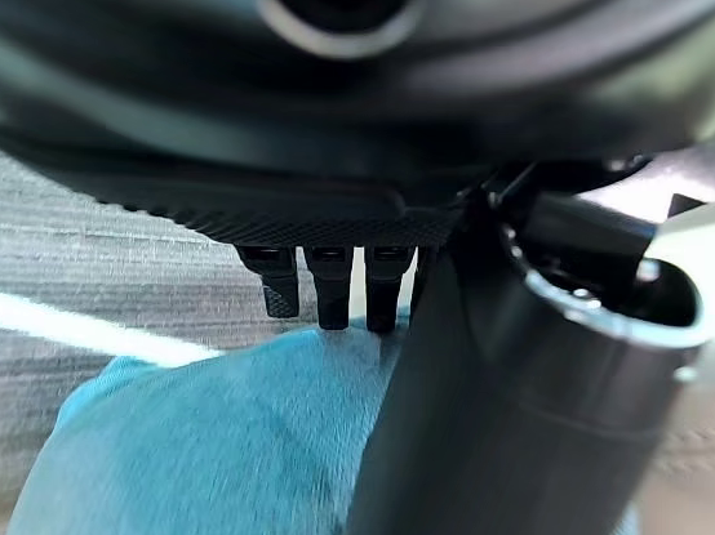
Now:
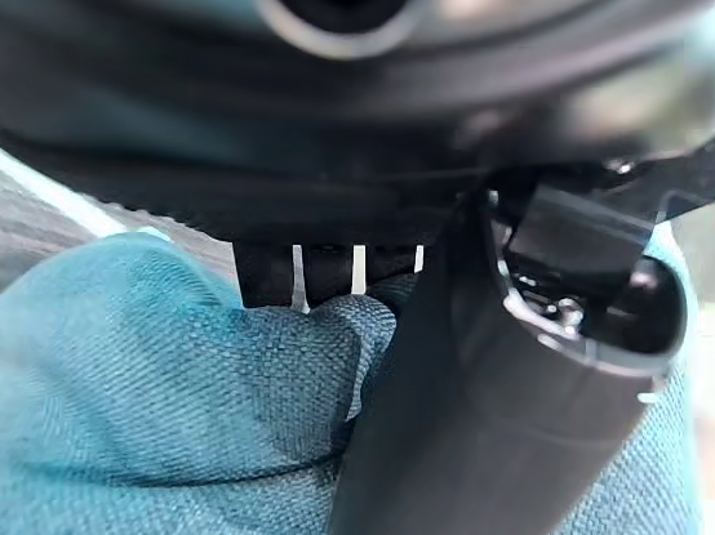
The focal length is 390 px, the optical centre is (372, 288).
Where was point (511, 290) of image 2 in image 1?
moved
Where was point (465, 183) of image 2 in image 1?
on the gripper
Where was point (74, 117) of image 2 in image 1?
on the gripper
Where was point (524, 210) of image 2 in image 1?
on the gripper
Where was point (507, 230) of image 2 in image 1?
moved
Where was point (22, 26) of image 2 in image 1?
on the gripper
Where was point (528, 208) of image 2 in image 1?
on the gripper
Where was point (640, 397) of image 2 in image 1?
on the gripper
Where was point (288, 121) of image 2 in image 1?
on the gripper
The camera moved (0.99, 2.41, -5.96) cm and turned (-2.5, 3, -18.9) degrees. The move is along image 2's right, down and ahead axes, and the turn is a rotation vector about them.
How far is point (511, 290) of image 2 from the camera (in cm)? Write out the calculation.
Match in image 1: it moved, so can't triangulate
Depth: about 7.0 cm
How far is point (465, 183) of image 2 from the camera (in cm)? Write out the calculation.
Match in image 1: it moves with the camera, so can't triangulate
Depth: about 7.3 cm
